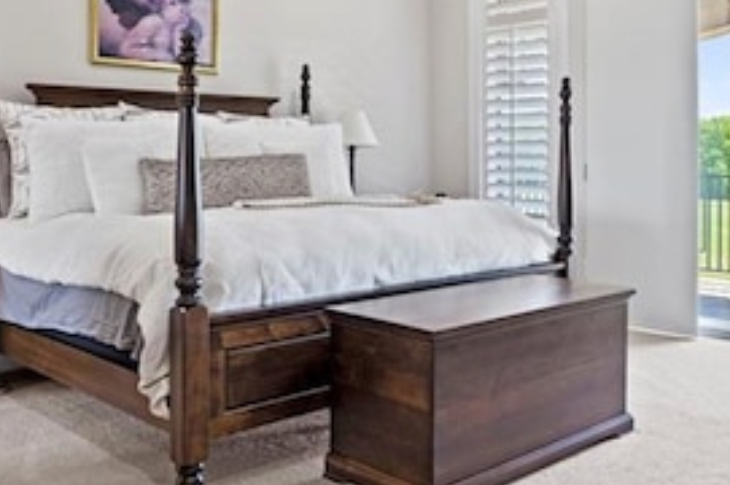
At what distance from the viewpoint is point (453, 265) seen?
136 inches

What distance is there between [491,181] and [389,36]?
124cm

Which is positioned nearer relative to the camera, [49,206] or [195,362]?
[195,362]

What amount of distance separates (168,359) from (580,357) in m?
1.37

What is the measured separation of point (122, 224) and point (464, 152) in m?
3.15

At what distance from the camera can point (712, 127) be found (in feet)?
15.9

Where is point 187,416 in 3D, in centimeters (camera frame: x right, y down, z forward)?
(-51, 51, 275)

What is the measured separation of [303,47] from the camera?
5.50 meters

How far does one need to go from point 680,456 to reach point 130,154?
2.62 m

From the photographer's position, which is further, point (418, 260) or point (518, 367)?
point (418, 260)

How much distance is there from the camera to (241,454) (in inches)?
126

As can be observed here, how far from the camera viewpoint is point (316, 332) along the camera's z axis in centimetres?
301

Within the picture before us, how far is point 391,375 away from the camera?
2698 mm

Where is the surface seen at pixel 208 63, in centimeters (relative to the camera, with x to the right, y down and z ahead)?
(-89, -105, 510)

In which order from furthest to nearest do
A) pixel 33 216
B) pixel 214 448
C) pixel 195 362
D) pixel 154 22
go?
pixel 154 22 > pixel 33 216 > pixel 214 448 > pixel 195 362

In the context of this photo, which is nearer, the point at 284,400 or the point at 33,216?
the point at 284,400

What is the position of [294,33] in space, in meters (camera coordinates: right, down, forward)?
(-0.43, -1.32, 5.46)

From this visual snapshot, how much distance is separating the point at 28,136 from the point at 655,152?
3.24 m

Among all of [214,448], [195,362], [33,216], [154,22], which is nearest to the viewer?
[195,362]

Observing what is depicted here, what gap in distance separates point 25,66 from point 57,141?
681 mm

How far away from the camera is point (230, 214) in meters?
3.45

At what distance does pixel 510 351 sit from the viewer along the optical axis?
9.11ft

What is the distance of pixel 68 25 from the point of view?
15.1ft
